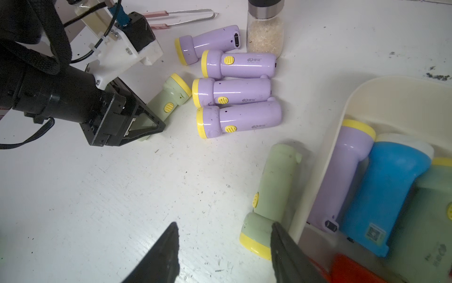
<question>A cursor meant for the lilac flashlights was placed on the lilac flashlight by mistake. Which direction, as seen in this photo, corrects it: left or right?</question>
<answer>left</answer>
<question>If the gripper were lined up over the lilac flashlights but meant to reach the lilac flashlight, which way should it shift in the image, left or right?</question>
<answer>right</answer>
